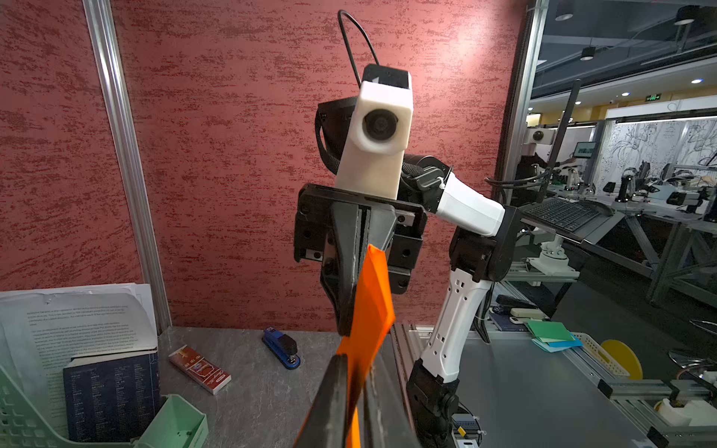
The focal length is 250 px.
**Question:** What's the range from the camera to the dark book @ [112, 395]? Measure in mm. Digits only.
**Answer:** 446

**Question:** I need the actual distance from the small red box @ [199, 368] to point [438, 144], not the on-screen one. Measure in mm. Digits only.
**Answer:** 837

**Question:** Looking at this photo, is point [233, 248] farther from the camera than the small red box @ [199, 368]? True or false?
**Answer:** true

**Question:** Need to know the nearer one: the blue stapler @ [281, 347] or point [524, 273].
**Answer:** blue stapler @ [281, 347]

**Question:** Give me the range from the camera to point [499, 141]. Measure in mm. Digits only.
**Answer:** 700

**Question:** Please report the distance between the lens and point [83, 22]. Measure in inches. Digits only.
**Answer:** 21.9

